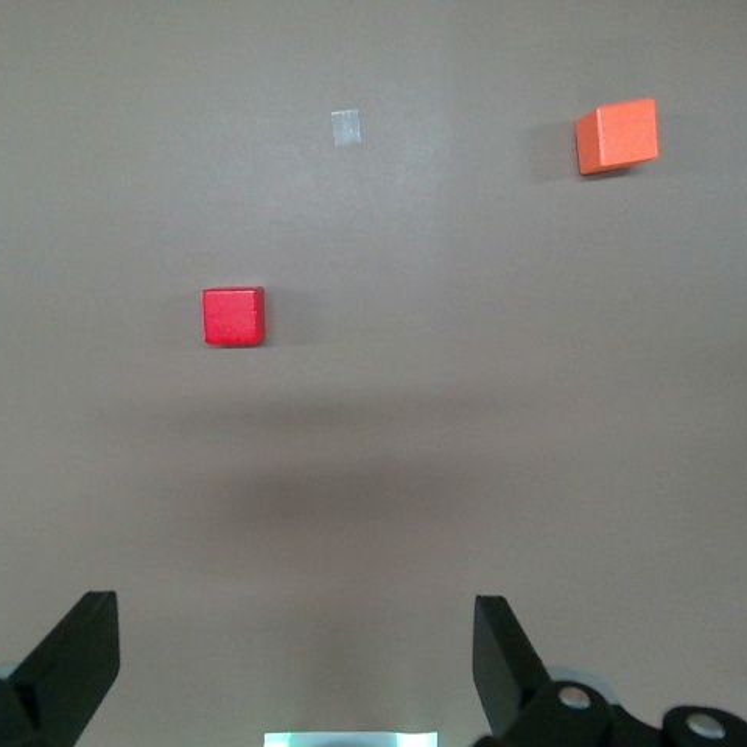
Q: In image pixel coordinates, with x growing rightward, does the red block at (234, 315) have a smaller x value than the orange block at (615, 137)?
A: yes
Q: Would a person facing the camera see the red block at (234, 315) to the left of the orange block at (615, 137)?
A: no
